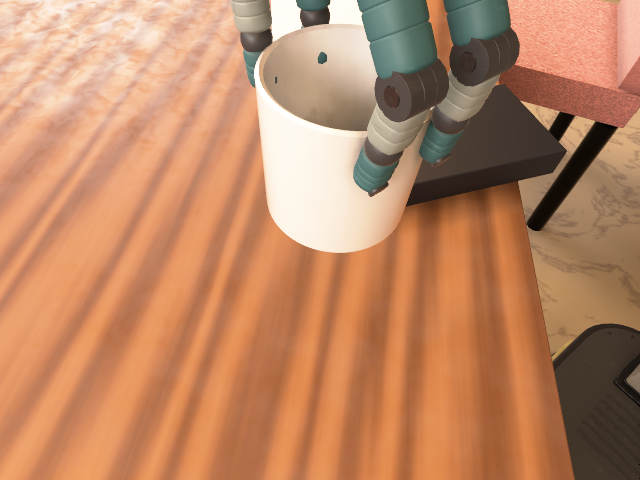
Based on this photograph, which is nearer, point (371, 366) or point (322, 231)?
point (322, 231)

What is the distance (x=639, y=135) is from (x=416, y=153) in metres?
2.054

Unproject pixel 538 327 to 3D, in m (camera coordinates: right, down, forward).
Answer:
(0.211, 0.085, 0.420)

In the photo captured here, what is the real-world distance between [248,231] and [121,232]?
0.135 meters

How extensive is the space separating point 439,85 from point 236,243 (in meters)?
0.350

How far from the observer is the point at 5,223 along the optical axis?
46.4 centimetres

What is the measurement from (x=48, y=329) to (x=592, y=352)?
3.316 feet

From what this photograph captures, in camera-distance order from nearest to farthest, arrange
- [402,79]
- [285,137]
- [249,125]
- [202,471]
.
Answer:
[402,79] < [285,137] < [202,471] < [249,125]

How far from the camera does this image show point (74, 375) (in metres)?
0.373

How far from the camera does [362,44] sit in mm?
234

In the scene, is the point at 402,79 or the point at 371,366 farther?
the point at 371,366

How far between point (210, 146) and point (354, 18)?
384 mm

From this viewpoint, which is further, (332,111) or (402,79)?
(332,111)

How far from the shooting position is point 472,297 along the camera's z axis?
1.431 ft

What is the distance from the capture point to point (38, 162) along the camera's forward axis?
20.44 inches

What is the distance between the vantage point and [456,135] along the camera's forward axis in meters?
0.189

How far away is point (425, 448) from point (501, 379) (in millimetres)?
96

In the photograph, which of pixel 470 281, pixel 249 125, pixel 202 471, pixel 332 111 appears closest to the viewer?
pixel 332 111

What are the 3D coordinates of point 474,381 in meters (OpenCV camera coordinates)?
(0.137, 0.126, 0.385)

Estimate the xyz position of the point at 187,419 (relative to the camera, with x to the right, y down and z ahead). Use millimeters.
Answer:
(-109, 147, 356)

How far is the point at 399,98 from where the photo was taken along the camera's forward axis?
14.0 centimetres

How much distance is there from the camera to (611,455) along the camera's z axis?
32.16 inches

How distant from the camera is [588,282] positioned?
1.339 meters
